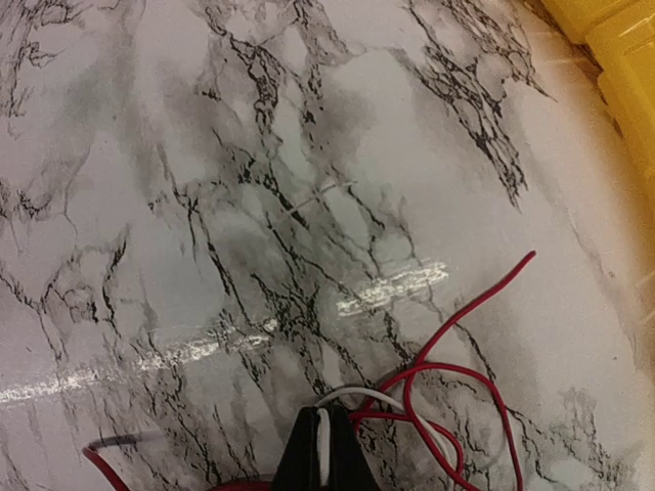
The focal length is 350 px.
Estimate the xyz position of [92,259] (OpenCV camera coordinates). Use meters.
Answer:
(-0.077, 0.006, 0.103)

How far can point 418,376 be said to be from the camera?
10.0 centimetres

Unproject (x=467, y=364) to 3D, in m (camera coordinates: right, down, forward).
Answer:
(0.047, 0.039, 0.101)

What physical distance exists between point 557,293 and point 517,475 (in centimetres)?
6.8

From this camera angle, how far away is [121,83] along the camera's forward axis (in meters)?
0.114

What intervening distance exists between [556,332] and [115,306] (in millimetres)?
151

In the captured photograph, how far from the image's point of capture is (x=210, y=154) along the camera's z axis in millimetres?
110

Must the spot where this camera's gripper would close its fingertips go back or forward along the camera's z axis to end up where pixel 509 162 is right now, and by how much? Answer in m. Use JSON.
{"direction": "forward", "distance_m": 0.019}

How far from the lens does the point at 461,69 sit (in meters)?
0.119

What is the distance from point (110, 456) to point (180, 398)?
0.039 m

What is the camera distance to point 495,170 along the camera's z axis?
0.368 ft

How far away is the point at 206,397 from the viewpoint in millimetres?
97

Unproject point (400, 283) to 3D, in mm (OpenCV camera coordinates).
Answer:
(25, 12, 105)

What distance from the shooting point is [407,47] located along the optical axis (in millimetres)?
120

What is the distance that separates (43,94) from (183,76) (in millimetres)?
71

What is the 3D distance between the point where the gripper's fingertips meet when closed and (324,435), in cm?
1.5

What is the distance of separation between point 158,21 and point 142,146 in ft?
0.203

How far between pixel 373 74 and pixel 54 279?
13.6 cm

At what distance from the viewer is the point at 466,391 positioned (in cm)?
9.9

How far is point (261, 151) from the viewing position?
11.0 centimetres

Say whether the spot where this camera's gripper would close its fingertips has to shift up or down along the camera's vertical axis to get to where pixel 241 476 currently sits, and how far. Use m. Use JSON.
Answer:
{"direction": "down", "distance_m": 0.022}

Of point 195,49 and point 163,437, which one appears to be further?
point 195,49

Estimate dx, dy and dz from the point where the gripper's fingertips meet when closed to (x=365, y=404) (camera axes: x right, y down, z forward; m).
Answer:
(0.013, -0.003, 0.004)
